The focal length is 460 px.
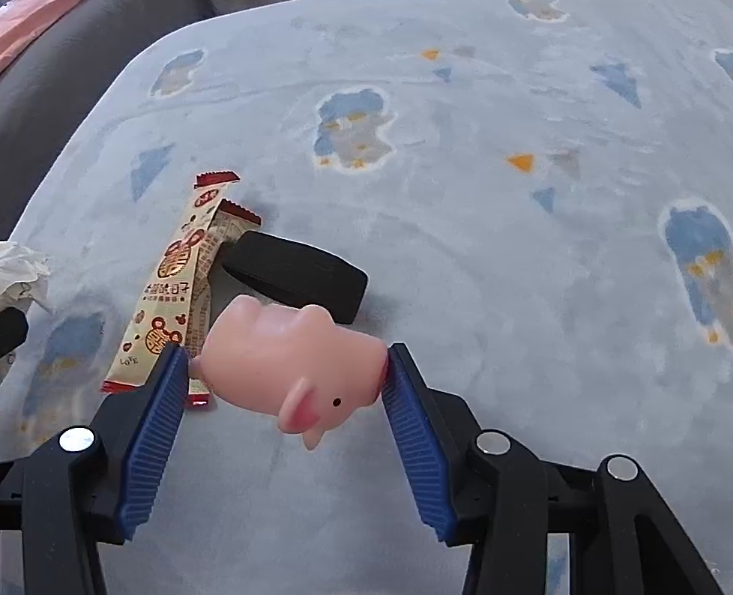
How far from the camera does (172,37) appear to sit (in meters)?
0.42

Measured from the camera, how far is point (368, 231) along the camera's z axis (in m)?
0.23

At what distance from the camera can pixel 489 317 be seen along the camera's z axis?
7.59 inches

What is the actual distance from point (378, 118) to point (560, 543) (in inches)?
9.90

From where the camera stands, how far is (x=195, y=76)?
0.35 meters

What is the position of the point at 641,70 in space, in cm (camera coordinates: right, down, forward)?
(21.4, -15.4, 26.7)

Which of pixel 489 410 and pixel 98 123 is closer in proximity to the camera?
pixel 489 410

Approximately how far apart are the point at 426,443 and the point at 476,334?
0.11m

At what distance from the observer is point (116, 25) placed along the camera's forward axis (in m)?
0.63

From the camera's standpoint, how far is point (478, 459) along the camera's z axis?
78 mm

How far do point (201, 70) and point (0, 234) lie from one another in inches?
14.05

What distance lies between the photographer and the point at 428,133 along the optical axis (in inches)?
10.26

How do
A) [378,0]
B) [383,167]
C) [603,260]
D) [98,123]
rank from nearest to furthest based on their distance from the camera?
[603,260]
[383,167]
[98,123]
[378,0]

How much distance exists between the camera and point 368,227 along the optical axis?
230mm

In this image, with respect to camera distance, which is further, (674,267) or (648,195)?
(648,195)

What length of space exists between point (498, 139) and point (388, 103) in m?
0.08

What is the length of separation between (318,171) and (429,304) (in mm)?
109

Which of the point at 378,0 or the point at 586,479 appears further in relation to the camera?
the point at 378,0

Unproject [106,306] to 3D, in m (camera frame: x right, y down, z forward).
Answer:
(-0.143, 0.008, 0.226)

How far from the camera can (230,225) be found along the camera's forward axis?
0.22 m

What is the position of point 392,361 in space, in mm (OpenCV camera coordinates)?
(7, 16, 113)

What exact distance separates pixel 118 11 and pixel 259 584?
897 millimetres

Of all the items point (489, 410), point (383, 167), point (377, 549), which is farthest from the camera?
point (383, 167)
